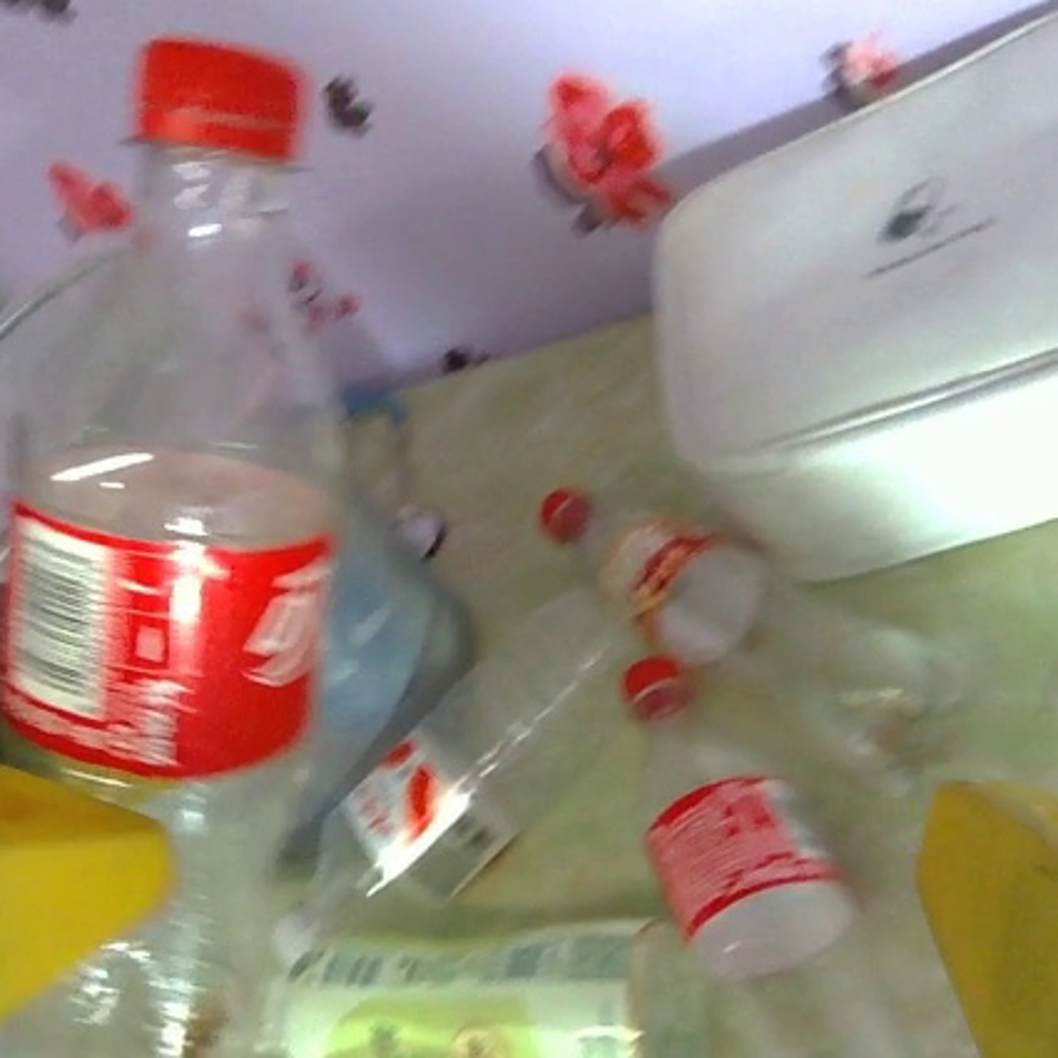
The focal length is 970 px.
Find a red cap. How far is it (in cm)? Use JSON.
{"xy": [222, 98], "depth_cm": 16.5}
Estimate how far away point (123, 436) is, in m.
0.17
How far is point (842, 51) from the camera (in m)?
0.53
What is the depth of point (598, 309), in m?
0.72
